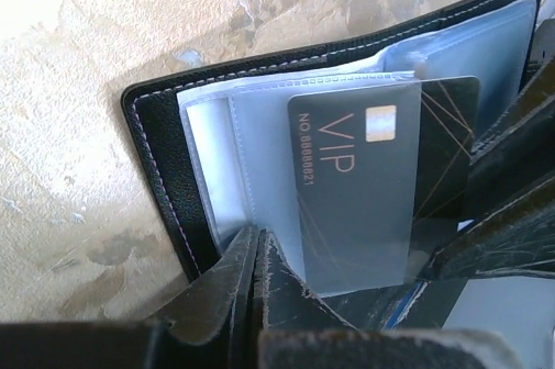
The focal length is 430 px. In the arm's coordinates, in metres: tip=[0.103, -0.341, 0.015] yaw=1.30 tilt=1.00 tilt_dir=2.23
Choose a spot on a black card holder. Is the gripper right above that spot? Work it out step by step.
Black card holder: at (150, 104)
Where the gripper would land: (245, 235)
Error right in the image ~ -0.039 m
Error up in the image ~ 0.044 m
Image right, in the arm's axes = (cos(yaw), sin(yaw)) = (cos(1.30), sin(1.30)) = (0.267, 0.964)
Image up, in the arm's axes = (-sin(yaw), cos(yaw)) = (-0.964, 0.267)
Move = error right * image right + error up * image up = -0.039 * (0.267, 0.964) + 0.044 * (-0.964, 0.267) = (-0.053, -0.026) m
Goal = tip + move = (0.103, -0.341) + (-0.053, -0.026) = (0.050, -0.367) m
Distance to move = sqrt((-0.053)**2 + (-0.026)**2) = 0.059 m
Lined up (within 0.02 m)? 0.059 >= 0.02, so no
